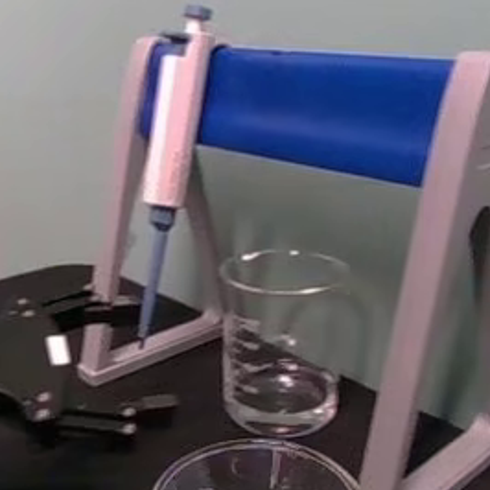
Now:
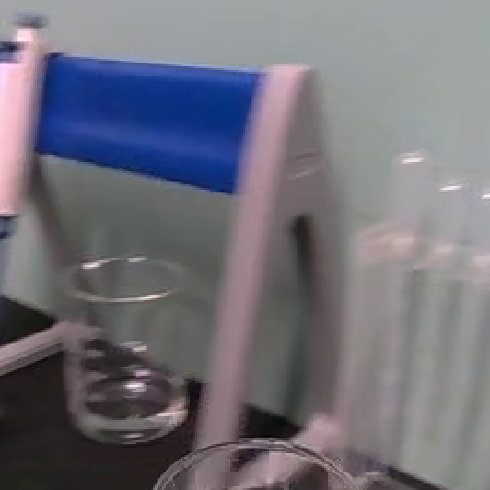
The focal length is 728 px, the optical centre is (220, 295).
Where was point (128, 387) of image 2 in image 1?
[280, 381]
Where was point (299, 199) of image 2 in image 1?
[481, 192]
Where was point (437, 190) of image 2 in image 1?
out of view
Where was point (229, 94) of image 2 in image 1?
[412, 83]
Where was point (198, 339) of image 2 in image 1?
[347, 335]
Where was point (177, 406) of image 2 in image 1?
[328, 402]
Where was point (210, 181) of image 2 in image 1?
[392, 173]
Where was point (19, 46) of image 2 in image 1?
[188, 39]
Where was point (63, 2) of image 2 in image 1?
out of view
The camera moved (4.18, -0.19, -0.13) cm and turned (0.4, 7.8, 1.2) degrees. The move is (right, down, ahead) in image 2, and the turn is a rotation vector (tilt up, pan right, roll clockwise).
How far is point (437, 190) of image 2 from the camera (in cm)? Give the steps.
In image 1: out of view, so can't triangulate
Depth ≈ 37.8 cm
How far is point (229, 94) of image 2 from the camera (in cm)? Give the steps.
In image 1: (412, 83)
Lens distortion: small
With the camera's turn undone = (412, 83) rotated by (-0.4, -7.8, -1.2) degrees = (305, 91)
Parallax in x = 305 - 229 = 76 px
Pixels from centre = 305 - 220 = 85 px
Depth = (focal length * move right - pixels from centre * move ahead) / parallax = (728 * 4.18 - 85 * (-0.13)) / 76 = (3043.04 - (-11.05)) / 76 = 3054.09 / 76 = 40.2 cm
